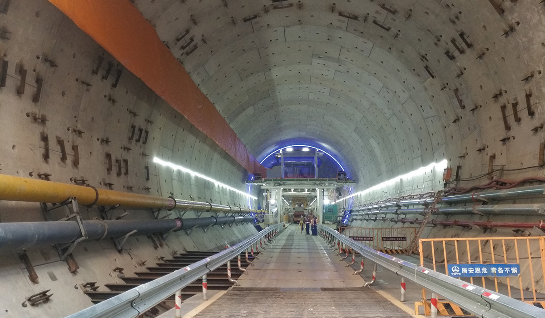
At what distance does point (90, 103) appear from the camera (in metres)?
8.46

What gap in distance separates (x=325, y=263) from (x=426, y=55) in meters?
6.92

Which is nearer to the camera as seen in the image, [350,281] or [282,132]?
[350,281]

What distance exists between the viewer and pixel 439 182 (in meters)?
13.6

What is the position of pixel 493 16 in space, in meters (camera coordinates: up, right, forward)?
(3.05, 4.73, 7.89)

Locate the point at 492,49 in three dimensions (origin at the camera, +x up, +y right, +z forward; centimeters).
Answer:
(254, 511, 857)

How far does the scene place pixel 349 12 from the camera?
1120 cm

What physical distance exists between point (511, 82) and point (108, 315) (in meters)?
9.27

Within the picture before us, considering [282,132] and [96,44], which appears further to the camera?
[282,132]

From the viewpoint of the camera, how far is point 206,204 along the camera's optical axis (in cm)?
1644

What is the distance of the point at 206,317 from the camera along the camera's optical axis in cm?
491

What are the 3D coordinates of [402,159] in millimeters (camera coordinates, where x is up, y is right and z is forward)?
(-33, 6253, 17734)

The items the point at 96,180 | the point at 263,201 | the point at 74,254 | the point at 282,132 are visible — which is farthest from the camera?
the point at 263,201

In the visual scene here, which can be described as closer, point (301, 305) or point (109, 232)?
point (301, 305)

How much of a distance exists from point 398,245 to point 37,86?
1369cm

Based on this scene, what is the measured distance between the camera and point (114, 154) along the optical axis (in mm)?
9781

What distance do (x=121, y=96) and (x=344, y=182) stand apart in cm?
2352

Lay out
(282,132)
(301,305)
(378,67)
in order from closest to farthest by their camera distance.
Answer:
(301,305), (378,67), (282,132)

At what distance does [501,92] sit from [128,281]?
986cm

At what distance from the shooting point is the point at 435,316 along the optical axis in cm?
462

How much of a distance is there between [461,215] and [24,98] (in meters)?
11.5

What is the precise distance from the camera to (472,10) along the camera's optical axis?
324 inches

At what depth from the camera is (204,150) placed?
17.7m
